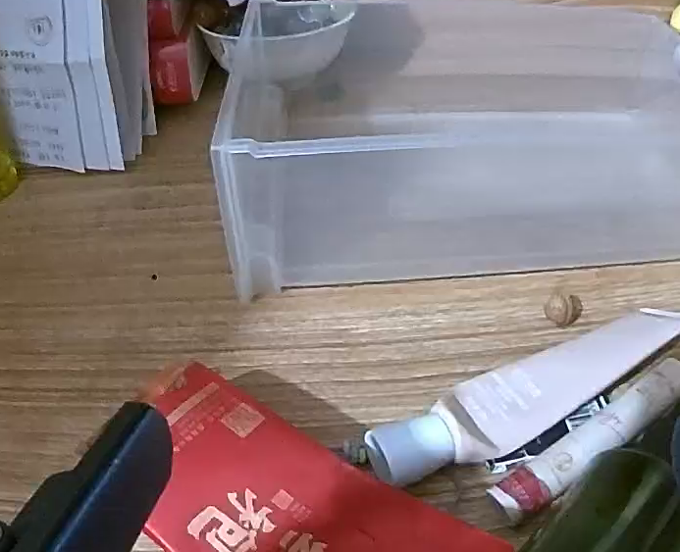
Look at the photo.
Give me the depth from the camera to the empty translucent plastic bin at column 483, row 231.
The empty translucent plastic bin at column 483, row 231 is at a depth of 24.5 cm.
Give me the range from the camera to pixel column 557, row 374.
The depth of pixel column 557, row 374 is 20.8 cm.
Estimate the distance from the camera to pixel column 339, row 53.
The depth at pixel column 339, row 53 is 34.3 cm.
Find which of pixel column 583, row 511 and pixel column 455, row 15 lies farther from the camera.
Of the pair pixel column 583, row 511 and pixel column 455, row 15, the one farther out is pixel column 455, row 15.
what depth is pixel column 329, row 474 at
The estimated depth of pixel column 329, row 474 from the camera is 16.7 cm.
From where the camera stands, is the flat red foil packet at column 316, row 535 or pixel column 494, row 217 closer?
Of the flat red foil packet at column 316, row 535 and pixel column 494, row 217, nearest the camera position is the flat red foil packet at column 316, row 535.
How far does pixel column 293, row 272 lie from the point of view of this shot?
The estimated depth of pixel column 293, row 272 from the camera is 25.4 cm.
